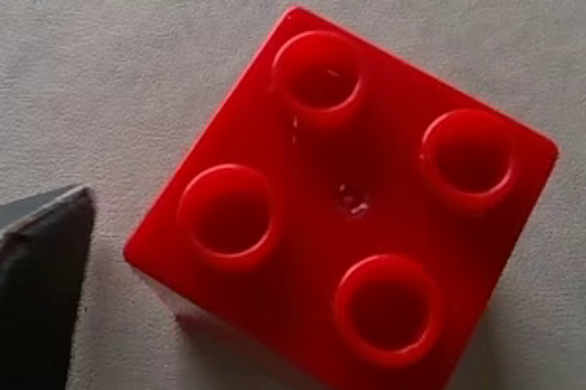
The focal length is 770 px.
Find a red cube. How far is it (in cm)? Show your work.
Position in the image: (340, 222)
Endpoints: (197, 143), (489, 297)
Size in pixels = √((489 − 197)² + (297 − 143)²) = 330 px
Actual size ≈ 3.5 cm
Depth = focal length × actual size ÷ size in pixels = 770 × 3.5 ÷ 330 = 8.2 cm
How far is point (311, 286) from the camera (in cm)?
7.9
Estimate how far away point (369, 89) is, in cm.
8.6
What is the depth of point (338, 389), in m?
0.076
